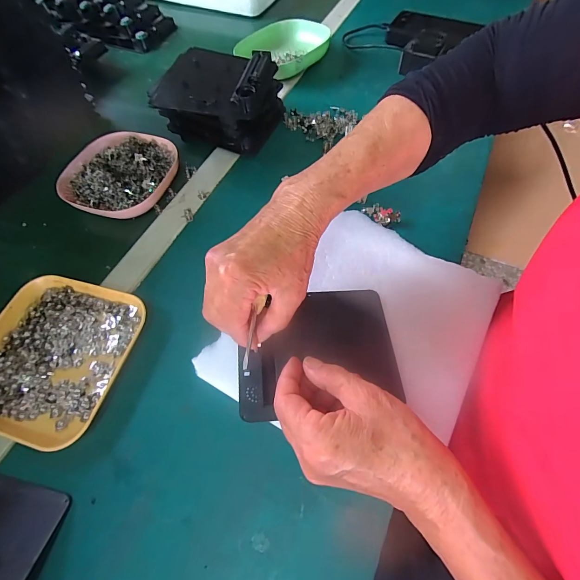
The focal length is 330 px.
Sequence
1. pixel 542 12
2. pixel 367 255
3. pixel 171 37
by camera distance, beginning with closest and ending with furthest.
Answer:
pixel 542 12 < pixel 367 255 < pixel 171 37

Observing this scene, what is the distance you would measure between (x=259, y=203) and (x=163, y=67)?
0.37 m

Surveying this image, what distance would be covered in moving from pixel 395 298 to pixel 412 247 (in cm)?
6.6

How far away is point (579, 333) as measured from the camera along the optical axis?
20.5cm

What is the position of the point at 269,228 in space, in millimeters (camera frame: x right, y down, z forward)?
(-15, -44, 241)

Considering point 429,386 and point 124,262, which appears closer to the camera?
point 429,386

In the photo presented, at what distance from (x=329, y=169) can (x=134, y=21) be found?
0.61m

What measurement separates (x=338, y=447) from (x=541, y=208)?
922 millimetres

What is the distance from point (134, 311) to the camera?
33.0 cm

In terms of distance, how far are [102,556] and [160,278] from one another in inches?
9.22

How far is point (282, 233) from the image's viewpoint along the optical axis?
23.9 cm

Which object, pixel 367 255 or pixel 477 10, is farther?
pixel 477 10

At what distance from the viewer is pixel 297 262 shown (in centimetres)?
24.3

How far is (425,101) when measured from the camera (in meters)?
0.25

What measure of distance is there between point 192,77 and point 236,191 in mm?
154

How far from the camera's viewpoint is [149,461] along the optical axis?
0.27 metres

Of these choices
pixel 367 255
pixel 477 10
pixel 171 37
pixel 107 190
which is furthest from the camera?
pixel 477 10

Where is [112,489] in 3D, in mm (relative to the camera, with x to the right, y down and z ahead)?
(-139, 156, 261)

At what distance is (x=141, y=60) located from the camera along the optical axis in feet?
1.93

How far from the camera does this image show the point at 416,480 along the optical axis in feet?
0.60

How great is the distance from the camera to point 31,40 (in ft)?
1.32

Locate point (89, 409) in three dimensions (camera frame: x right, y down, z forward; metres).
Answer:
(-0.174, 0.104, 0.289)
